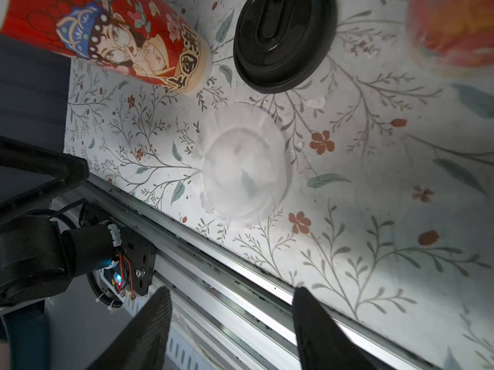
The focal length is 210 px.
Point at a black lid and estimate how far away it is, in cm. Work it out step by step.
Position in the image: (285, 31)
Opposite edges: (233, 46), (329, 46)
Span in the image = 329 − 233 = 96 px
Actual span ≈ 8.0 cm
Distance = focal length × actual span ÷ span in the image = 210 × 8.0 ÷ 96 = 17.5 cm
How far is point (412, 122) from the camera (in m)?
0.137
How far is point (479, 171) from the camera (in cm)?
12.0
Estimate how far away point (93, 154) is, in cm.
37.9
